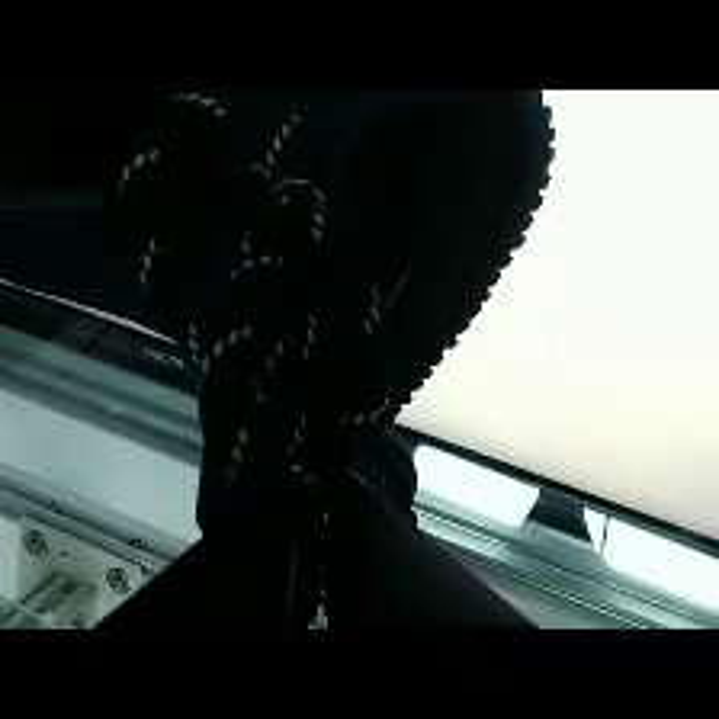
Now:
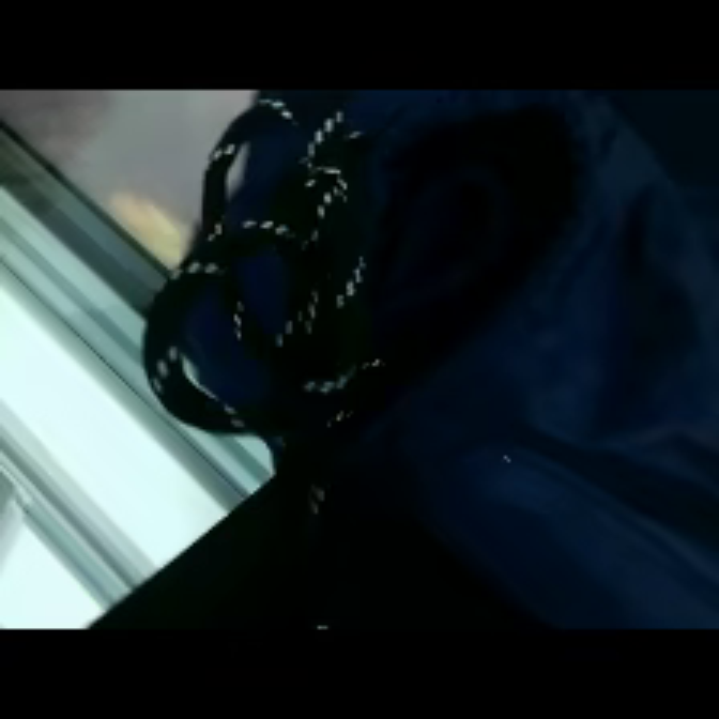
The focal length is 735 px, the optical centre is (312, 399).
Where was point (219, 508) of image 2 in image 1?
[2, 416]
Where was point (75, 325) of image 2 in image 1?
out of view
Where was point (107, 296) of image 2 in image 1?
out of view
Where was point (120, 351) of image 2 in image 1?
out of view
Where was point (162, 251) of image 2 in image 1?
out of view
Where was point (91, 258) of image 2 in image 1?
out of view
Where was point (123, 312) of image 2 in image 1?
out of view
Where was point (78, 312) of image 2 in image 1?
out of view
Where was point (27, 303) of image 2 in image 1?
out of view
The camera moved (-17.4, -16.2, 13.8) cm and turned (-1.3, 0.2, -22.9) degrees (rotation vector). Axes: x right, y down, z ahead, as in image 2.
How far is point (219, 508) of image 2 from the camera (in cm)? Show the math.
In image 1: (2, 416)
Lens distortion: small
With the camera's turn undone = (2, 416) rotated by (1.3, -0.2, 22.9) degrees = (20, 277)
Disparity in y = 277 - 508 = -231 px
Pixels from centre = 277 - 399 = -122 px
Depth = (focal length * move down - pixels from centre * move ahead) / disparity = (735 * (-16.2) - (-122) * 13.8) / (-231) = (-11907 - (-1683.6)) / (-231) = -10223.4 / (-231) = 44.3 cm
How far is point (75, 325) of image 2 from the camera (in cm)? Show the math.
In image 1: out of view, so can't triangulate
Estimated depth: about 47.8 cm
